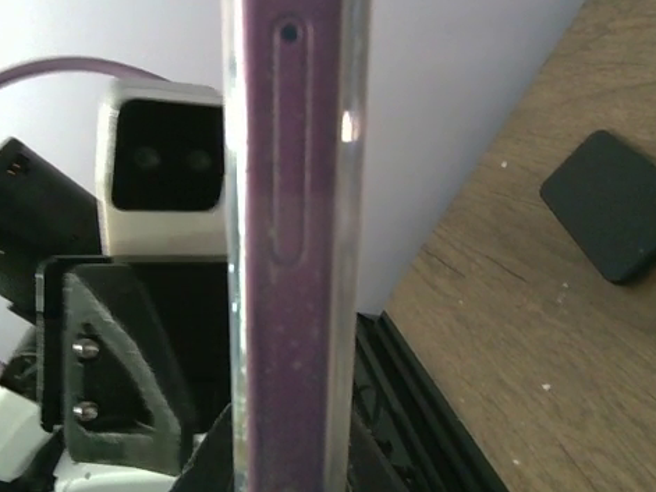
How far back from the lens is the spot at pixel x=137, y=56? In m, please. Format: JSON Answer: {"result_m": 0.562}
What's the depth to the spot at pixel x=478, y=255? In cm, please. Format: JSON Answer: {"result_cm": 53.8}
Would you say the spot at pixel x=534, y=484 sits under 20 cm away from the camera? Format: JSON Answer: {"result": false}
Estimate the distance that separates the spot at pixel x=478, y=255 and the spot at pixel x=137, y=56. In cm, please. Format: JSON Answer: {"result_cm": 40.9}
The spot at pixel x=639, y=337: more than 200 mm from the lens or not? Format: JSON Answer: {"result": true}
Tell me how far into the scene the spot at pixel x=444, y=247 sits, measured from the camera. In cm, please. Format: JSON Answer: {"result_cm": 59.8}
